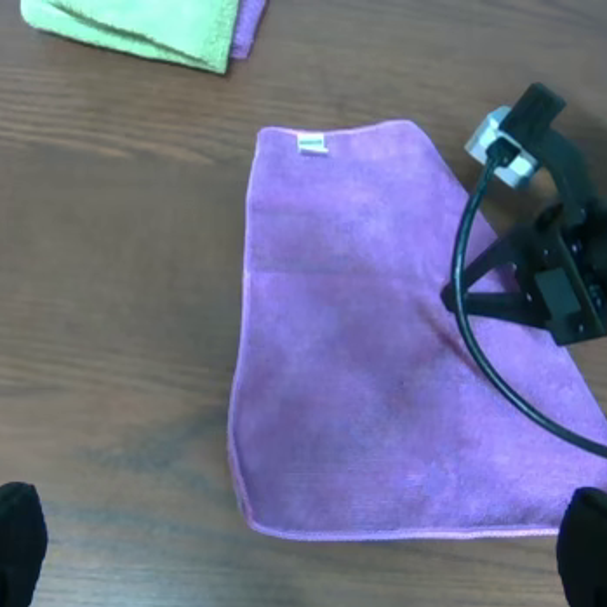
Checking alignment with the lime-green cloth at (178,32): does the arm go left or right?
Answer: left
How much up or down, in tool terms, separates the jaws' aim from the lime-green cloth, in inches? Number only. Use signs: + is up.
Answer: 3.0
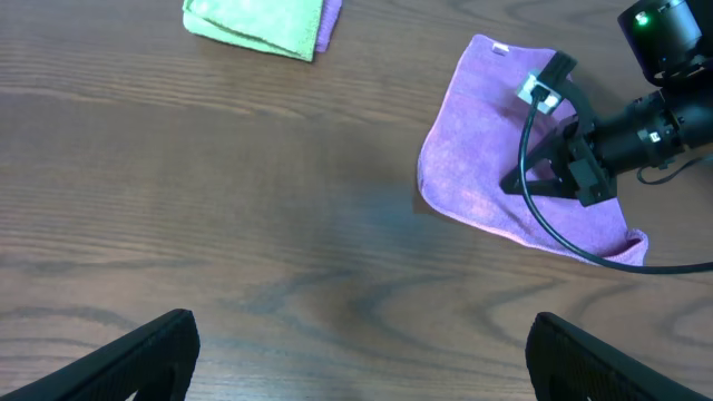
Checking alignment with the lilac cloth at (469,154): does the arm go left or right?
Answer: right
How much up or down, in tool terms, separates the jaws' aim from the lime-green cloth at (265,26), in inches? Number only. Positive means up.
Answer: 2.8
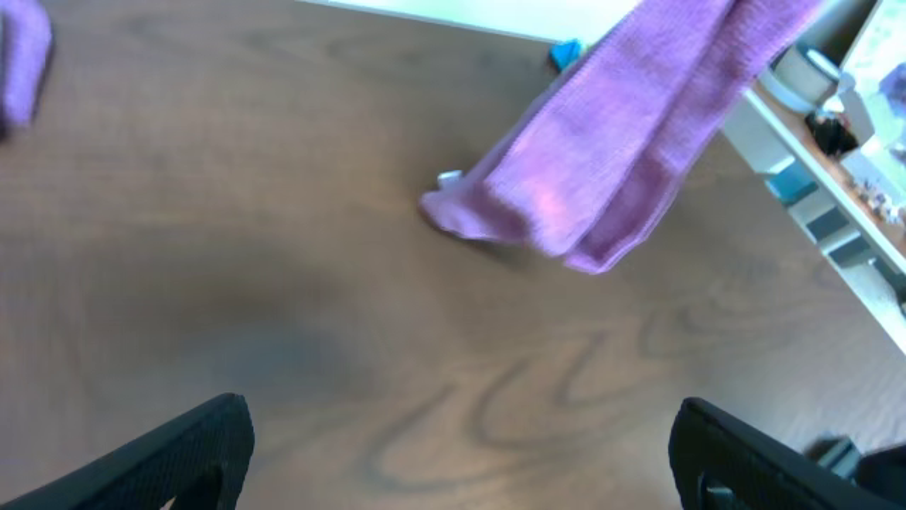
Checking alignment with the lilac cloth at (568,191): does the arm go left or right?
Answer: right
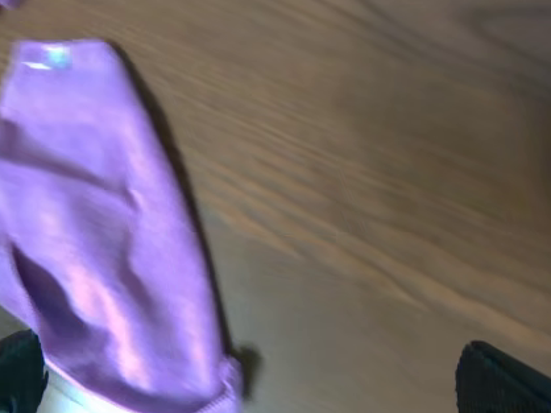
Checking alignment with the lilac cloth at (86,260): does the arm go left or right?
Answer: left
